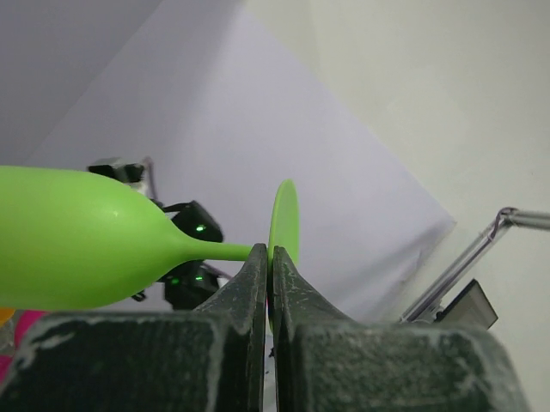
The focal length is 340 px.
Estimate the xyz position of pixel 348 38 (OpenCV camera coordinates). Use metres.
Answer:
(0.201, -0.460, 0.901)

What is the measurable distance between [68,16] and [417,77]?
847mm

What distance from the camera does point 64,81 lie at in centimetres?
78.3

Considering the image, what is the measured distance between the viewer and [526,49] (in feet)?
3.06

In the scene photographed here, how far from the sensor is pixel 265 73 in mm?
865

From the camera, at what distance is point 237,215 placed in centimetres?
88.9

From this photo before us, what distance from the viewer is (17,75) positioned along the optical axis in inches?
26.69

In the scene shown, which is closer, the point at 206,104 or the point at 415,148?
the point at 206,104

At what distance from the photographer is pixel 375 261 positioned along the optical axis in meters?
0.94

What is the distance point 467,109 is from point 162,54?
83.9 centimetres

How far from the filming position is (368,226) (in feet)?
3.04

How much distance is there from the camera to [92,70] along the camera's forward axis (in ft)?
2.72

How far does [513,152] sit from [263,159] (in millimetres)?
720

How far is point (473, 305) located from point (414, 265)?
23.3cm

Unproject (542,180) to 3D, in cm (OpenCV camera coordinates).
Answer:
(78.4, -8.1, 97.0)

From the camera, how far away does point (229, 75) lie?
86.3 cm

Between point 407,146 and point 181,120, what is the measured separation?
2.032 ft

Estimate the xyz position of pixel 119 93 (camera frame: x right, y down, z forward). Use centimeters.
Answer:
(-39.8, -29.6, 86.2)

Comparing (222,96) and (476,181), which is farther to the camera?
(476,181)

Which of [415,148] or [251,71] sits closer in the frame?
[251,71]
